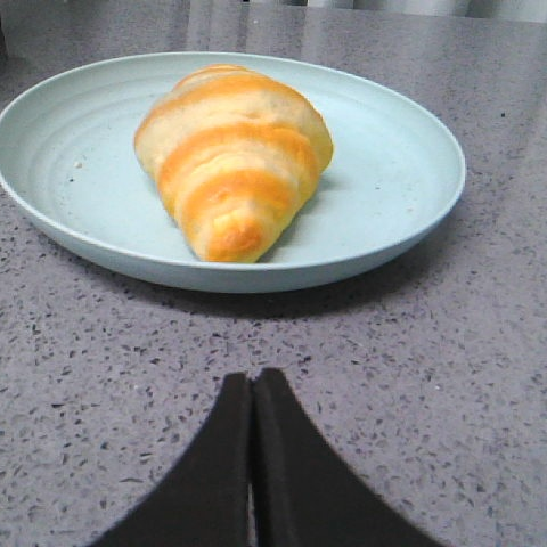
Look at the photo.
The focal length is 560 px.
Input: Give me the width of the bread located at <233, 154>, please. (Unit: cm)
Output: Just about 7.7 cm.
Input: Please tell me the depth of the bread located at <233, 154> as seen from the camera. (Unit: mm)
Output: About 216 mm.
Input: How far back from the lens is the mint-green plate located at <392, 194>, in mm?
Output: About 261 mm.
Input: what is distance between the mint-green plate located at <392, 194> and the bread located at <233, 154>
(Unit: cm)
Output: Just about 8.6 cm.
